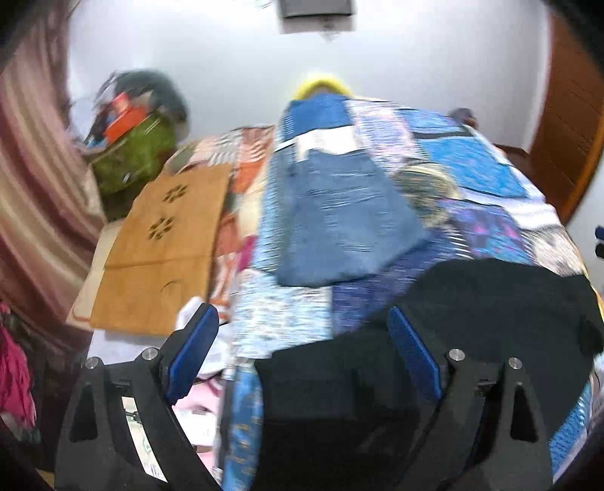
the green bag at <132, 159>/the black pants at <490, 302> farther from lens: The green bag
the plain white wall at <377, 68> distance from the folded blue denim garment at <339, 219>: 1311 millimeters
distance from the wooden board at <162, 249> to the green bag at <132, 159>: 942 millimeters
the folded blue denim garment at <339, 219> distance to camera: 407 millimeters
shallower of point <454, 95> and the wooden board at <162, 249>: The wooden board at <162, 249>
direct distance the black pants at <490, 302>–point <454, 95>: 1758 millimeters
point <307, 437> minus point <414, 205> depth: -215 millimeters
